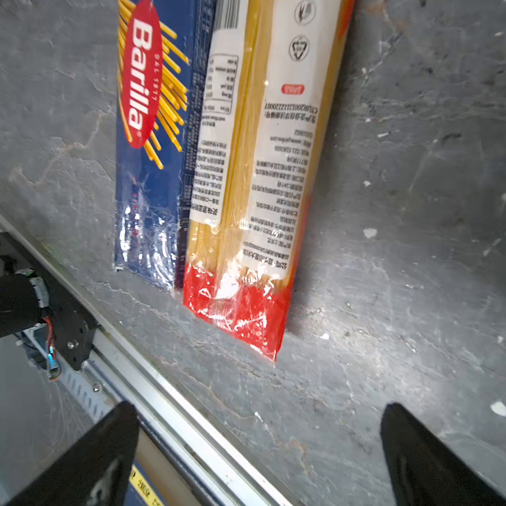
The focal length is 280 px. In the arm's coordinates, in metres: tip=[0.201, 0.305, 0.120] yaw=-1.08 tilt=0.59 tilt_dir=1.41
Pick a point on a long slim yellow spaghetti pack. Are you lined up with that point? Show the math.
Long slim yellow spaghetti pack: pixel (276, 53)
Where the gripper would land: (333, 314)
Gap right in the picture ~ -0.025 m
Gap up in the picture ~ 0.142 m
Picture right, in the arm's axes = (cos(yaw), sin(yaw)) = (cos(-1.08), sin(-1.08)) = (0.471, -0.882)
Picture up, in the arm's axes = (-sin(yaw), cos(yaw)) = (0.882, 0.471)
Move = gap right * picture right + gap up * picture up = -0.025 * (0.471, -0.882) + 0.142 * (0.882, 0.471) = (0.113, 0.089) m
Goal = tip + move = (0.201, 0.305) + (0.113, 0.089) = (0.314, 0.394) m
Length of the move = sqrt(0.113**2 + 0.089**2) = 0.144 m
Lined up (within 0.02 m)? 0.144 >= 0.02, so no
